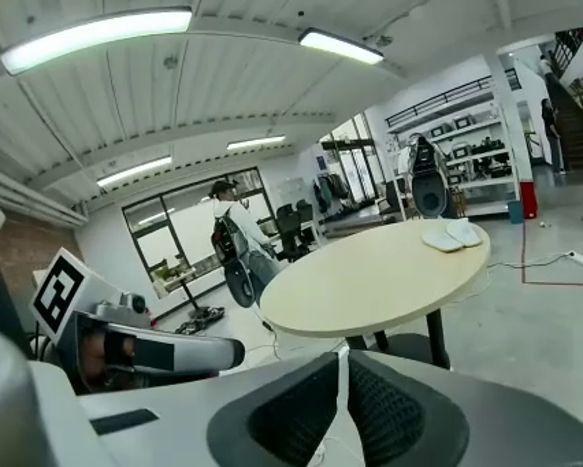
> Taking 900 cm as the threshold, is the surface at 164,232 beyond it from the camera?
No
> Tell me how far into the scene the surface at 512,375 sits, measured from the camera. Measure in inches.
Depth: 19.3 in.
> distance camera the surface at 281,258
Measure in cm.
It's roughly 326.5 cm from the lens.
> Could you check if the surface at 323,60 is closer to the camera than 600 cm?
Yes
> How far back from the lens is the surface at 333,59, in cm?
Depth: 240.6 cm.
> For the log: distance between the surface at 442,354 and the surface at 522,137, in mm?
About 3143 mm apart.
